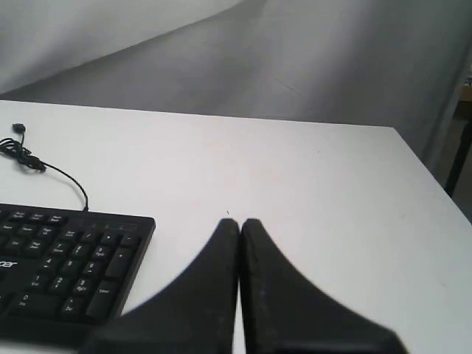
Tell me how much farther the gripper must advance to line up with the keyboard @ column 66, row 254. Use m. Estimated 0.183 m.
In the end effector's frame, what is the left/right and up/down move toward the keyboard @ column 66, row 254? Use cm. Go 15.3 cm to the left and 12.1 cm down.
